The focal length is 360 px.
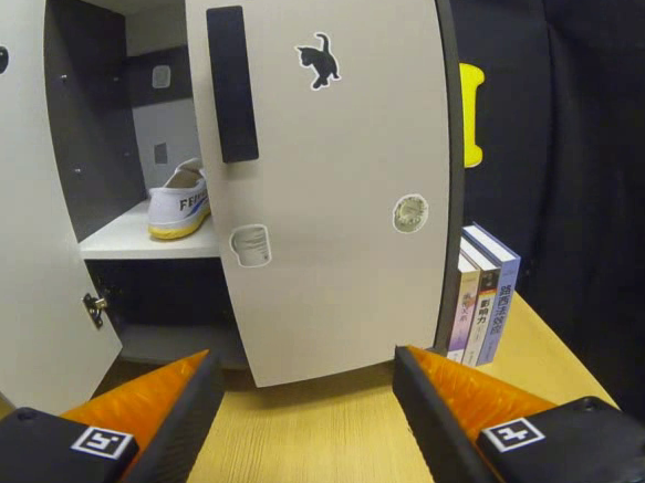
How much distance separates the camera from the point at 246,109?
0.931ft

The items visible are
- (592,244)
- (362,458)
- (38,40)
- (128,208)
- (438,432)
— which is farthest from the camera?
(592,244)

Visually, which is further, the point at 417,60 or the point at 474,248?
the point at 474,248

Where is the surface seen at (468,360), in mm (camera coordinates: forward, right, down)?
(574, 266, 254)

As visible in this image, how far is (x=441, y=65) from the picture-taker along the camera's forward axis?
1.025 ft

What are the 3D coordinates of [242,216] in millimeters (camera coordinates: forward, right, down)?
(335, -77, -27)

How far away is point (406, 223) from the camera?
0.382 meters

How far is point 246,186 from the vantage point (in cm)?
32.3

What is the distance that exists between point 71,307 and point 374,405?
0.473 m

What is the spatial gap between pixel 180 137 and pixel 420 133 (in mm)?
459

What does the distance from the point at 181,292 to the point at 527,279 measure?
1097mm

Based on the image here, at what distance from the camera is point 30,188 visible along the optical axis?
0.308m

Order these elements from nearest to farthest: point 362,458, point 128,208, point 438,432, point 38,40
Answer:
point 438,432 < point 38,40 < point 362,458 < point 128,208

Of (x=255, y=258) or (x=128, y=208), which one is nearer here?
(x=255, y=258)

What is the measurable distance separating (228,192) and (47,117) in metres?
0.296

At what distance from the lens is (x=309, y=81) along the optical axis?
11.58 inches

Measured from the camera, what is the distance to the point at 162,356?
469 millimetres

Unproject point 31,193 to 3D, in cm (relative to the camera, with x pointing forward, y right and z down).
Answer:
(31.1, -34.6, -5.1)

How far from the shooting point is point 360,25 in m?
0.281

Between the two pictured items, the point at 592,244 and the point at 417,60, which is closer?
the point at 417,60

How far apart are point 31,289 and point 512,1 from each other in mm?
1299

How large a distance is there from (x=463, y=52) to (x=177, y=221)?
2.793 ft

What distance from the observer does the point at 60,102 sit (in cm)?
35.2
